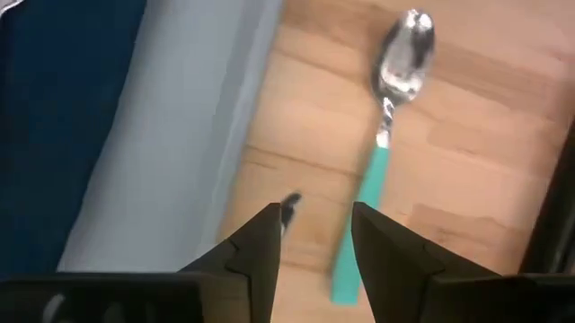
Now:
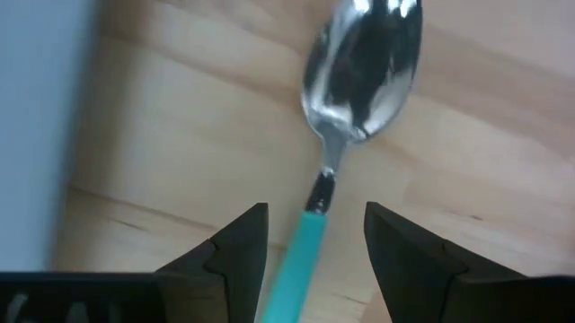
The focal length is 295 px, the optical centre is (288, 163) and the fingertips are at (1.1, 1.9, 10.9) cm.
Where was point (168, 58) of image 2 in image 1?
[293, 59]
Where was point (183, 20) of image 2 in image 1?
[303, 36]
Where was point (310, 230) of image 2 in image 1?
[381, 158]
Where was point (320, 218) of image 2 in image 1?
[385, 151]
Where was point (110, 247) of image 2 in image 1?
[250, 182]
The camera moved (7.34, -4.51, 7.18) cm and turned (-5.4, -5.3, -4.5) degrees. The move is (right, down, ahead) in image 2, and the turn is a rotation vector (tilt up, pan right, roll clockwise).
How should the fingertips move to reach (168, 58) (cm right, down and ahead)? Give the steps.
In image 1: (293, 59)
Lens distortion: small
With the camera's turn undone = (293, 59) rotated by (5.4, 5.3, 4.5) degrees = (331, 28)
Disparity in x = 331 - 168 = 163 px
Pixels from centre = 331 - 288 = 43 px
Depth = (focal length * move right - pixels from centre * move ahead) / disparity = (295 * 7.34 - 43 * 7.18) / 163 = (2165.3 - 308.74) / 163 = 1856.56 / 163 = 11.4 cm
Right of the camera = (x - centre x) * depth / focal length = (168 - 288) * 11.4 / 295 = -4.6 cm
Down from the camera = (y - centre y) * depth / focal length = (58 - 163) * 11.4 / 295 = -4.1 cm
From the fingertips = (right, down, depth) - fingertips = (-4.6, -4.1, 11.4) - (1.1, 1.9, 10.9) = (-5.7, -6.0, 0.5) cm
Would closing now pinch that exact spot? no
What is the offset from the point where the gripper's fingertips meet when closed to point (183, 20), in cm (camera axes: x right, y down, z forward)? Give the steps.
In image 1: (303, 36)
Lens distortion: small
With the camera's turn undone = (303, 36) rotated by (5.4, 5.3, 4.5) degrees = (344, 3)
Disparity in x = 344 - 183 = 161 px
Pixels from centre = 344 - 288 = 56 px
Depth = (focal length * move right - pixels from centre * move ahead) / disparity = (295 * 7.34 - 56 * 7.18) / 161 = (2165.3 - 402.08) / 161 = 1763.22 / 161 = 11.0 cm
Right of the camera = (x - centre x) * depth / focal length = (183 - 288) * 11.0 / 295 = -3.9 cm
Down from the camera = (y - centre y) * depth / focal length = (20 - 163) * 11.0 / 295 = -5.3 cm
From the fingertips = (right, down, depth) - fingertips = (-3.9, -5.3, 11.0) - (1.1, 1.9, 10.9) = (-5.0, -7.2, 0.1) cm
Would closing now pinch that exact spot? no
